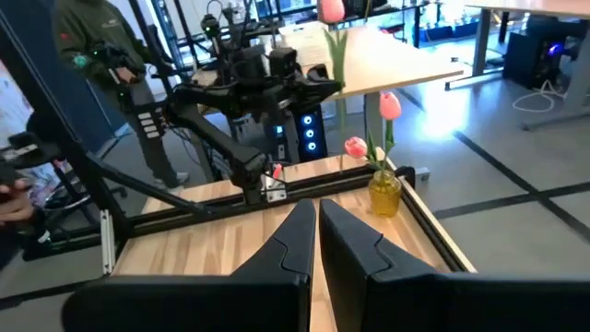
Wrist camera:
Hey, which is nearer the camera, the point at column 425, row 181 or the point at column 149, row 174? Answer: the point at column 425, row 181
What's nearer the camera in this picture, the point at column 572, row 166 or the point at column 17, row 94? Answer: the point at column 572, row 166
Work out how far the point at column 64, row 190 is from the camera's viewpoint. Answer: 2.51 m
The point at column 285, row 146 farther than the point at column 361, row 164 by? Answer: 1.48 m
What's the spatial distance between the point at column 361, row 164 and the point at column 425, row 181? Answer: 1.38 m
Give me the direct distance from the point at column 572, row 166 to the point at column 149, row 174. Answer: 3.27 m
